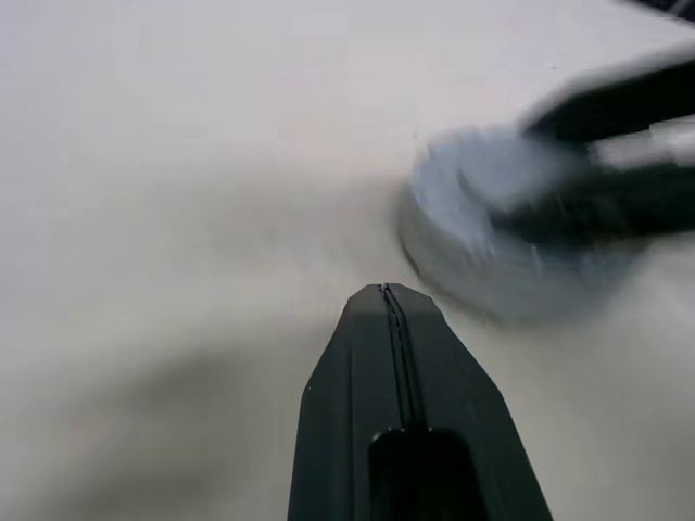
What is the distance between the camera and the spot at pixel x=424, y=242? Looks like 16.9 centimetres.
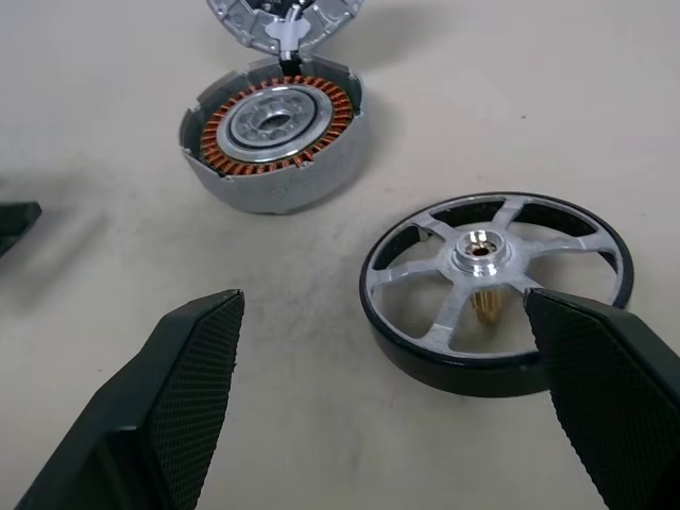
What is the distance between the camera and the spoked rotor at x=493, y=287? Looks like 13.1 centimetres.
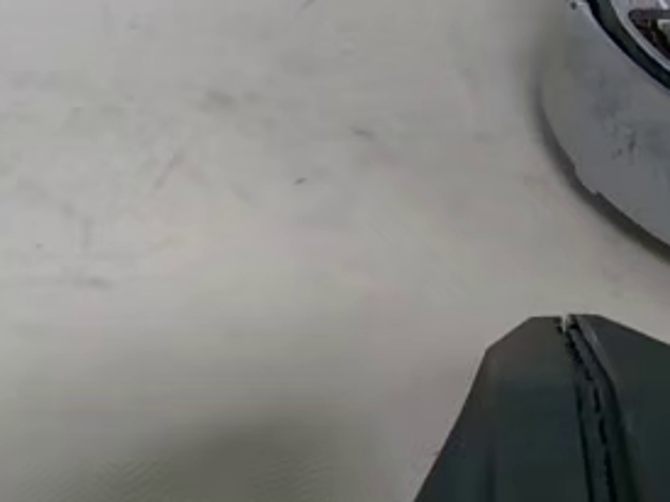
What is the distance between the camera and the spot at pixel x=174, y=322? Looks like 14.4 centimetres.
